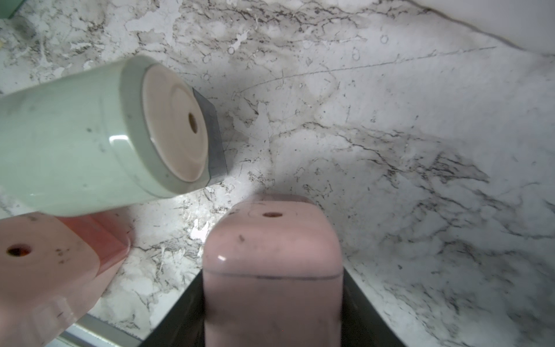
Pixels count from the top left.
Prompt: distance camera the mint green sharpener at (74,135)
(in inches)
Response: 2.6 inches

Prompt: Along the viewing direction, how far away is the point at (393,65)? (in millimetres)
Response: 145 millimetres

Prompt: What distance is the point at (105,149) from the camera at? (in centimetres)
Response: 6.6 centimetres

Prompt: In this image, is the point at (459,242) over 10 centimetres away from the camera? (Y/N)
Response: Y

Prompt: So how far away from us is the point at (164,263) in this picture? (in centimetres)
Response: 15.7 centimetres

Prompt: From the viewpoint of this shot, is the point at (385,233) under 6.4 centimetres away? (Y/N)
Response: N

